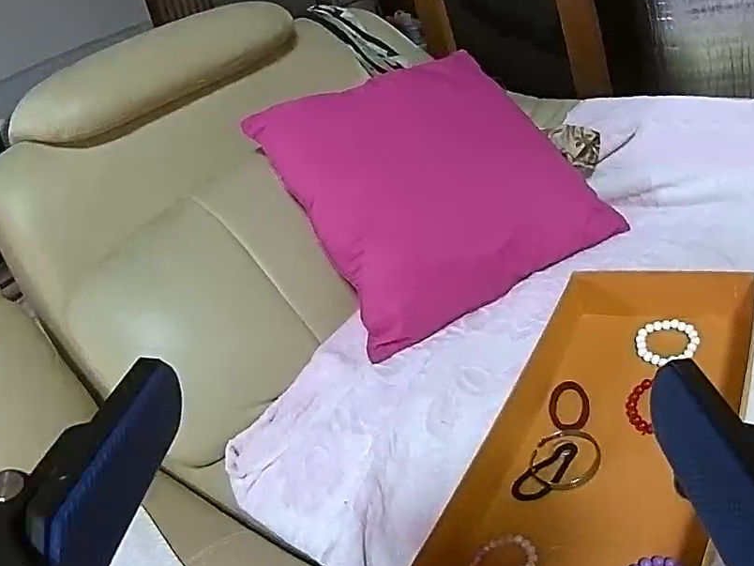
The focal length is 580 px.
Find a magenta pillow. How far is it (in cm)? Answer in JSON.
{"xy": [431, 195], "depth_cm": 70.1}
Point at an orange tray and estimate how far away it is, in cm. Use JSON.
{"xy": [600, 327], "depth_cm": 57.8}
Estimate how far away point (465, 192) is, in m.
0.712
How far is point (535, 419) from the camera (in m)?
0.496
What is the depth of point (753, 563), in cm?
6.5
